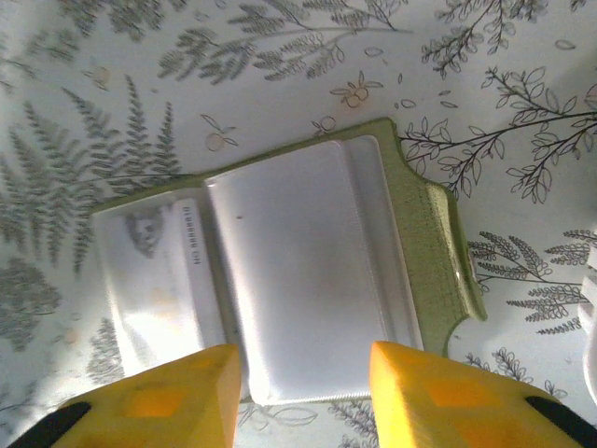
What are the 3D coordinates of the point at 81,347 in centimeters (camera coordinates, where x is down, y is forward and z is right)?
(7.0, 20.3, -12.4)

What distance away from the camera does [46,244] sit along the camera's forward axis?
0.204m

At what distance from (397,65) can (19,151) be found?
0.209 m

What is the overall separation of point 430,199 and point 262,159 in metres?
0.069

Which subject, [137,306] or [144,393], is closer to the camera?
[144,393]

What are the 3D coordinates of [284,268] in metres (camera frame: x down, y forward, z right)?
(0.017, 0.143, -0.006)

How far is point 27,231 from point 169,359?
121 mm

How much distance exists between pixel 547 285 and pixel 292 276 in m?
0.090

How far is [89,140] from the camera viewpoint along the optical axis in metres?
0.186

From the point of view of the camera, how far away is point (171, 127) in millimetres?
168

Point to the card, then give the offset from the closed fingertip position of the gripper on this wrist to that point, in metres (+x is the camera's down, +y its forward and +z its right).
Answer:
(154,281), offset (-0.009, 0.072, -0.068)

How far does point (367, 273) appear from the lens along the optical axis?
13.5 centimetres

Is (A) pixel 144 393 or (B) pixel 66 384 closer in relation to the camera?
(A) pixel 144 393

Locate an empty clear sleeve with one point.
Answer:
(308,271)

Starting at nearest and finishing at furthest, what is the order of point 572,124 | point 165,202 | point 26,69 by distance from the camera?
1. point 572,124
2. point 165,202
3. point 26,69

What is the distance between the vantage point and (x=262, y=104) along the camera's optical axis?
15.2 cm

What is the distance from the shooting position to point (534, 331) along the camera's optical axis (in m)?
0.126

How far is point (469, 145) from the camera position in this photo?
0.127 m

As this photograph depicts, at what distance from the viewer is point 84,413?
61 millimetres
